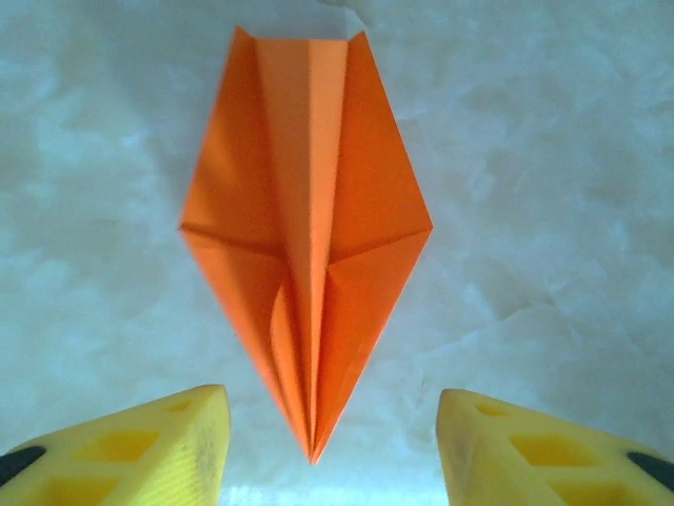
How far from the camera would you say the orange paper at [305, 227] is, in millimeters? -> 166 millimeters from the camera.
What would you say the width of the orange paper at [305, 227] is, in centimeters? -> Close to 10.3 centimeters.
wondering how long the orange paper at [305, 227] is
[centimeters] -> 16.8 centimeters.
